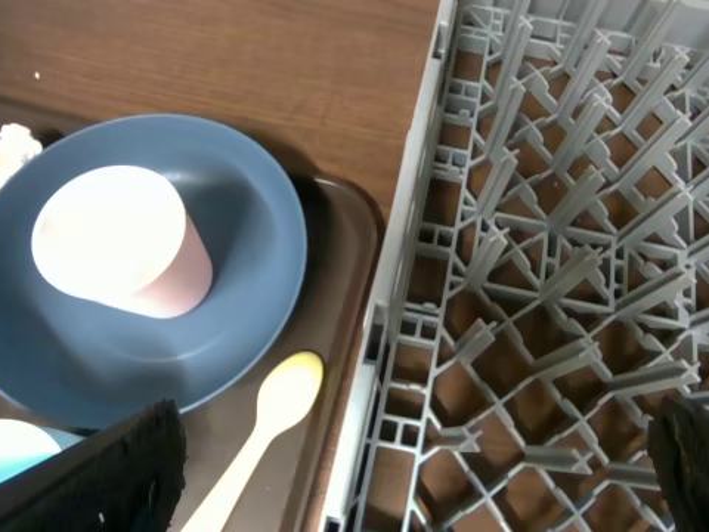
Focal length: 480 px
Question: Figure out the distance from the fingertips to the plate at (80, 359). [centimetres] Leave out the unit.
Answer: 29.6

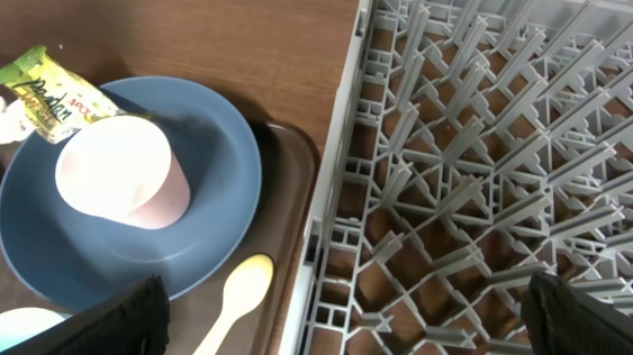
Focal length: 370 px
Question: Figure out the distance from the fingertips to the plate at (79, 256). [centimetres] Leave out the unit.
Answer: 30.3

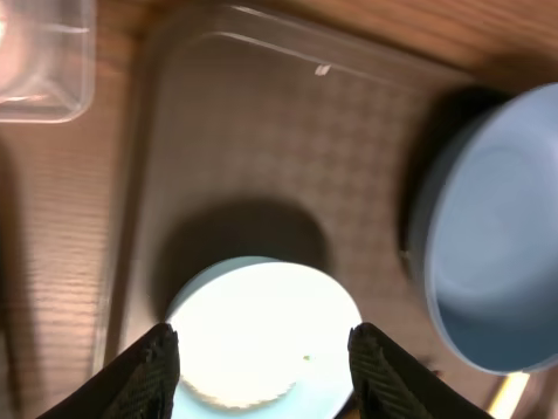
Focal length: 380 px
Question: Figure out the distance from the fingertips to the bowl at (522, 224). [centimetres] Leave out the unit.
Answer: 30.6

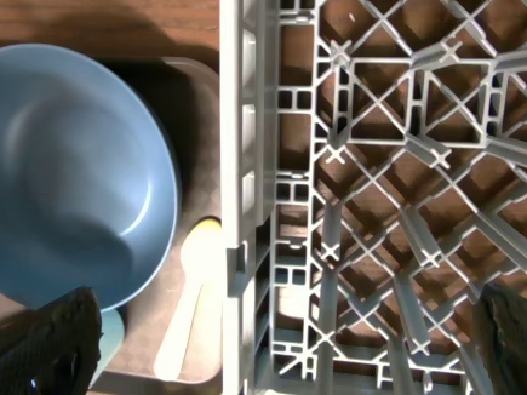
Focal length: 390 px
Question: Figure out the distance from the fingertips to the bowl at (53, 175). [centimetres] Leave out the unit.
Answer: 30.5

